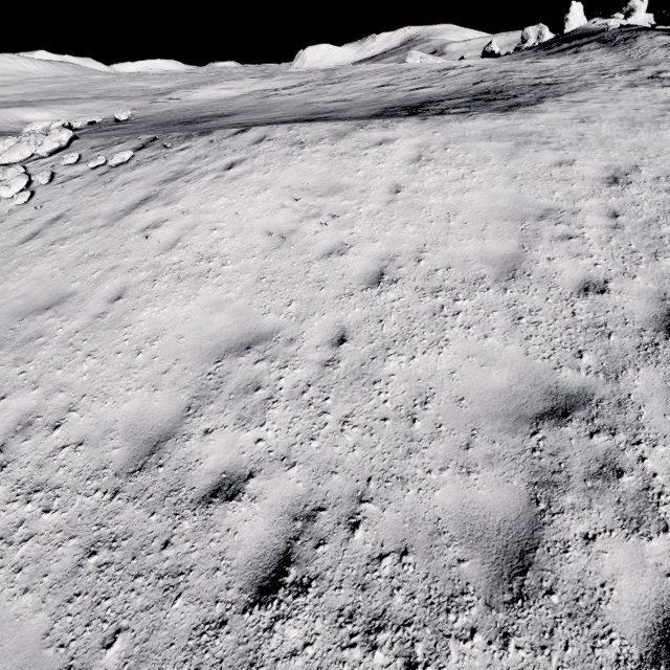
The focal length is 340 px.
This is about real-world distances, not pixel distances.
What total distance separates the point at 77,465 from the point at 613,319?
7.32 meters

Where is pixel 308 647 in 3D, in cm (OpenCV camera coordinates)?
(-22, 261, 279)

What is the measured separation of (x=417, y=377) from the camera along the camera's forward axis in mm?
4352

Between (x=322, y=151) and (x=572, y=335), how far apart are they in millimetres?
6909

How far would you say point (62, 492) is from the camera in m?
3.94

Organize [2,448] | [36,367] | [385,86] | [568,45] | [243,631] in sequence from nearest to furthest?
1. [243,631]
2. [2,448]
3. [36,367]
4. [385,86]
5. [568,45]

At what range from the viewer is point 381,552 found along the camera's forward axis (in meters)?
3.17

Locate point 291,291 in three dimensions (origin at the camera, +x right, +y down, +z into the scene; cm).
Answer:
(-72, -72, 557)

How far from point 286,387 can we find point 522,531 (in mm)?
2974

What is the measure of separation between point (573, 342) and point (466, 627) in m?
3.57

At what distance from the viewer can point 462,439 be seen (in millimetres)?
3789

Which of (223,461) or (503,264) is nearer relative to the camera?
(223,461)

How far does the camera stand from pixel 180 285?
593cm

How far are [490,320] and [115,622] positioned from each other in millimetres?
5397

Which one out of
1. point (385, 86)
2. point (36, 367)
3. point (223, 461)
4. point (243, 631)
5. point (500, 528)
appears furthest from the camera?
point (385, 86)

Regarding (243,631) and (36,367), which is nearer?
(243,631)

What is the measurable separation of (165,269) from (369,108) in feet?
38.7

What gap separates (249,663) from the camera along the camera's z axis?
9.11 ft

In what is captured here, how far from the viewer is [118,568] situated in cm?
336

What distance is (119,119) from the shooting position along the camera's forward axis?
1755 centimetres

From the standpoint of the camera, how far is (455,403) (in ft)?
13.4

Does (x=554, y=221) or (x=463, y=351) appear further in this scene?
(x=554, y=221)

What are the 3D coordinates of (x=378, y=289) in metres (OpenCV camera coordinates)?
(0.70, -0.74, 5.43)
